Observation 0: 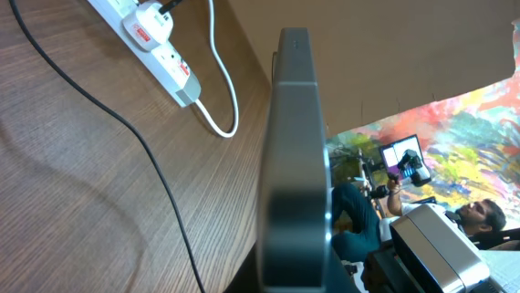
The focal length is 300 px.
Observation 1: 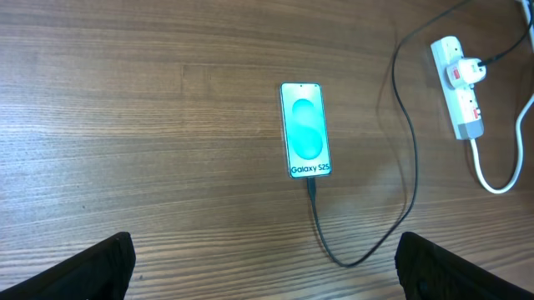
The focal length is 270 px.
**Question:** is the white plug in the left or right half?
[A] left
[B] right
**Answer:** B

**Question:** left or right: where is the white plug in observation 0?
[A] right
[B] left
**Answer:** B

